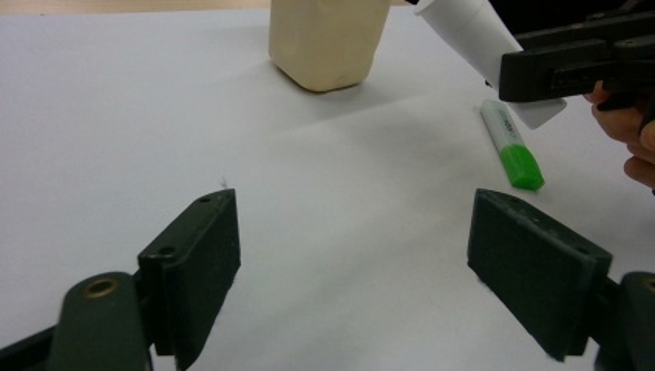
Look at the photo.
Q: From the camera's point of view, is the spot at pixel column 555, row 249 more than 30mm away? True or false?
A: true
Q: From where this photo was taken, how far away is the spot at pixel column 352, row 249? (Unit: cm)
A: 19.9cm
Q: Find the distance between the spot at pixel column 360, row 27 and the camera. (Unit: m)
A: 0.278m
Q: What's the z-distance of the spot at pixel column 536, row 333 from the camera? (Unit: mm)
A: 77mm
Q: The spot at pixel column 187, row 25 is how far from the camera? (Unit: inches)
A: 14.4in
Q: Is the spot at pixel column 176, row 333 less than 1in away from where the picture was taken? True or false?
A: false
